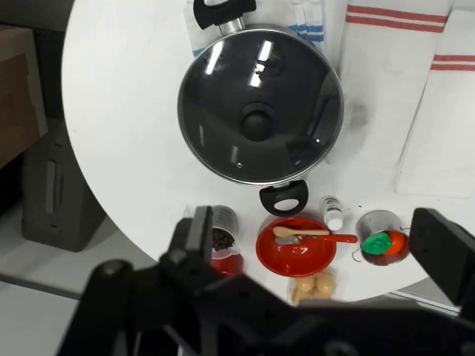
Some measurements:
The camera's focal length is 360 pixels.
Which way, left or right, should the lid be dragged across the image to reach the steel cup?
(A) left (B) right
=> B
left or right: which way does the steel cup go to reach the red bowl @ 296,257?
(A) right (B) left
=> B
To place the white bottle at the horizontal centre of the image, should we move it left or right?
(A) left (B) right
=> A
